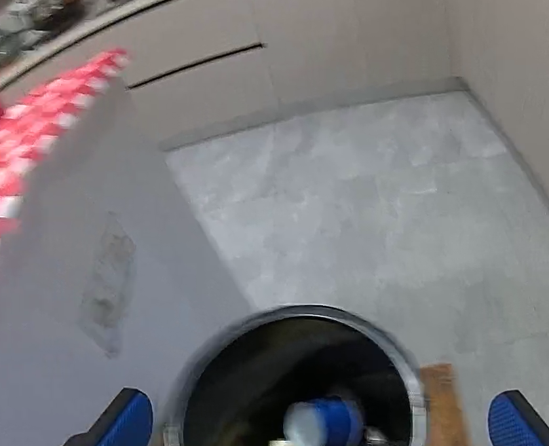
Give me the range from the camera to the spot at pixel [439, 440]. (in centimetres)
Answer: Estimated at 46.1 centimetres.
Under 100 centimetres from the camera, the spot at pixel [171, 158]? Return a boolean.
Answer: false
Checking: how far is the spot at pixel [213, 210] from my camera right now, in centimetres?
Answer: Depth: 161.6 centimetres.
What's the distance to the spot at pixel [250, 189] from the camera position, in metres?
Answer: Somewhere near 1.647 metres.
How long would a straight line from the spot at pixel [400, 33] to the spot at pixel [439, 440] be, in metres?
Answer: About 1.644 metres apart.
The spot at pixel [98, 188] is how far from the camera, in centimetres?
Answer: Close to 51.7 centimetres.
